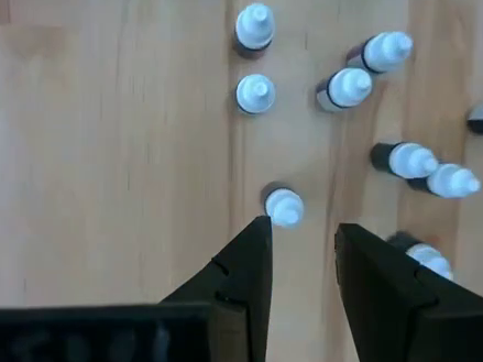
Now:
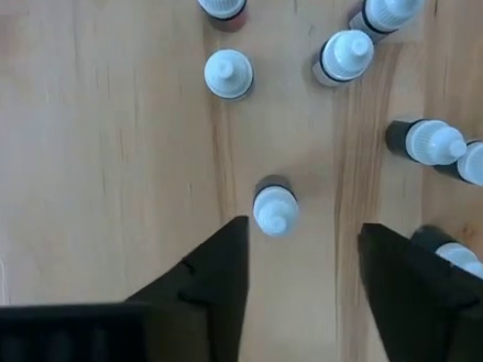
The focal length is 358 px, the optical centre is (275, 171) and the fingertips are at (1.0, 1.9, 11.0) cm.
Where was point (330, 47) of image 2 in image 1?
[338, 80]
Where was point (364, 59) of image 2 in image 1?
[365, 92]
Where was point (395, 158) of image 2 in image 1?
[377, 172]
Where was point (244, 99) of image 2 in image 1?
[259, 115]
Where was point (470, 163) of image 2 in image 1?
[439, 177]
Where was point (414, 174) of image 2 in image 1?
[391, 186]
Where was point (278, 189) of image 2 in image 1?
[287, 192]
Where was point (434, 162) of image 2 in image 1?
[411, 175]
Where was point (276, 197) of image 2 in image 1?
[289, 195]
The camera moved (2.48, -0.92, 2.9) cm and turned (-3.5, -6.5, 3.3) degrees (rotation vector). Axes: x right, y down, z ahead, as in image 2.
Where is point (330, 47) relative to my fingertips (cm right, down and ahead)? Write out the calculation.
Same point in image 1: (338, 80)
Lens distortion: small
With the camera's turn undone = (338, 80) rotated by (3.5, 6.5, -3.3) degrees = (376, 49)
Parallax in x = 376 - 330 = 46 px
Pixels from centre = 376 - 275 = 101 px
Depth = (focal length · move right - pixels from centre · move ahead) / parallax = (358 · 2.48 - 101 · 2.9) / 46 = (887.84 - 292.9) / 46 = 594.94 / 46 = 12.9 cm
Right of the camera = (x - centre x) · depth / focal length = (330 - 275) · 12.9 / 358 = 2.0 cm
Down from the camera = (y - centre y) · depth / focal length = (47 - 171) · 12.9 / 358 = -4.5 cm
Offset = (right, down, depth) - fingertips = (2.0, -4.5, 12.9) - (1.0, 1.9, 11.0) = (1.0, -6.4, 1.9) cm
Between the fingers? no
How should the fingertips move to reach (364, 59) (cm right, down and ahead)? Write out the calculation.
Same point in image 1: (365, 92)
Lens distortion: small
With the camera's turn undone = (365, 92) rotated by (3.5, 6.5, -3.3) degrees = (406, 59)
Parallax in x = 406 - 364 = 42 px
Pixels from centre = 406 - 275 = 131 px
Depth = (focal length · move right - pixels from centre · move ahead) / parallax = (358 · 2.48 - 131 · 2.9) / 42 = (887.84 - 379.9) / 42 = 507.94 / 42 = 12.1 cm
Right of the camera = (x - centre x) · depth / focal length = (364 - 275) · 12.1 / 358 = 3.0 cm
Down from the camera = (y - centre y) · depth / focal length = (59 - 171) · 12.1 / 358 = -3.8 cm
Offset = (right, down, depth) - fingertips = (3.0, -3.8, 12.1) - (1.0, 1.9, 11.0) = (2.0, -5.7, 1.1) cm
Between the fingers? no
